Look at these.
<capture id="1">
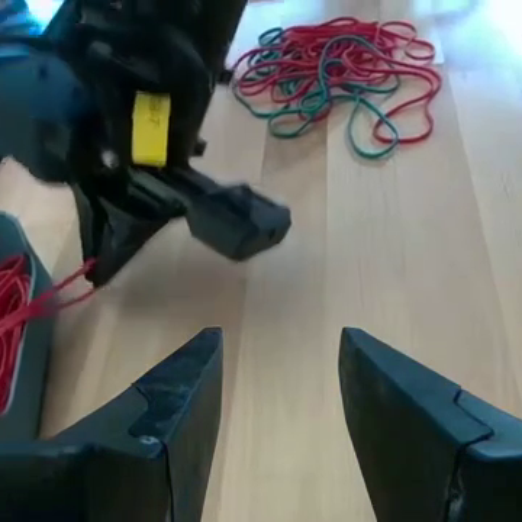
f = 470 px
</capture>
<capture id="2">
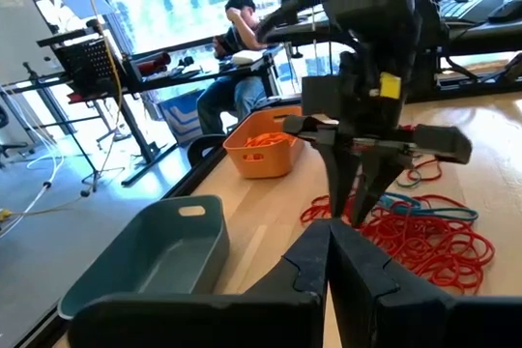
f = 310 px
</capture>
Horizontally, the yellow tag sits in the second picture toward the right.
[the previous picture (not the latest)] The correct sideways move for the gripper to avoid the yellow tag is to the right.
